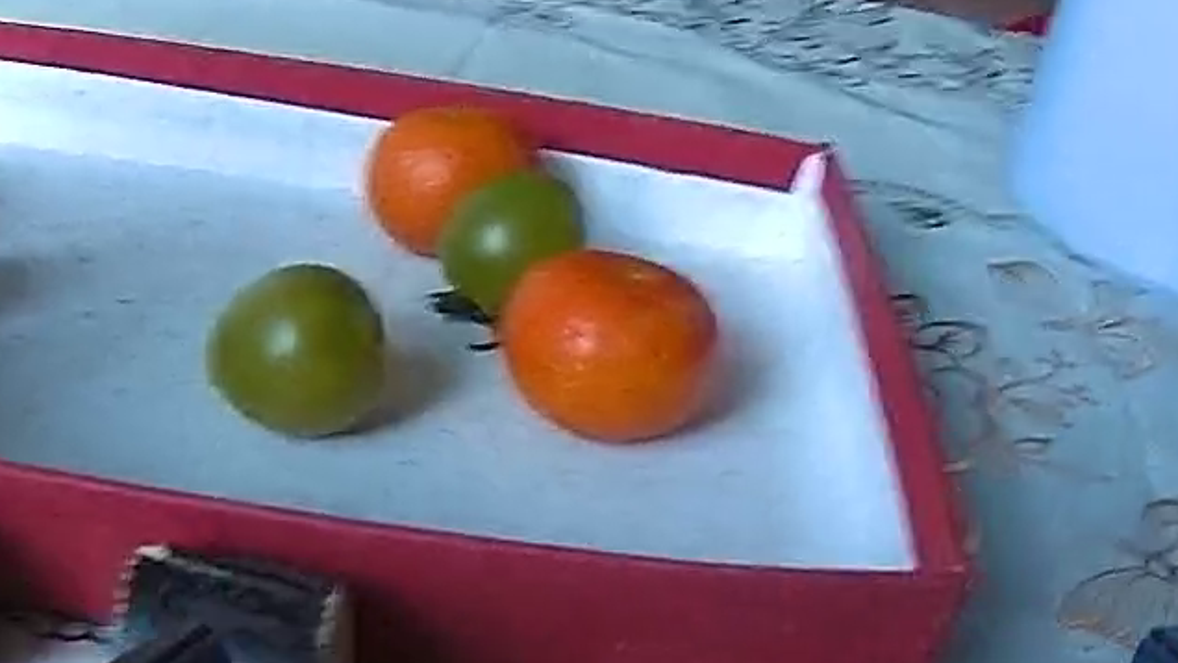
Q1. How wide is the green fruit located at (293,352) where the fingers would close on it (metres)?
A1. About 0.033 metres.

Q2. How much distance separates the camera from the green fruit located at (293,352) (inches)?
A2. About 9.8 inches.

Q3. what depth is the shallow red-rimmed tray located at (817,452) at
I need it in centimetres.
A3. About 29.4 centimetres.

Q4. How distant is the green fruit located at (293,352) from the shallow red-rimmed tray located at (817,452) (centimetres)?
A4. About 11.3 centimetres.

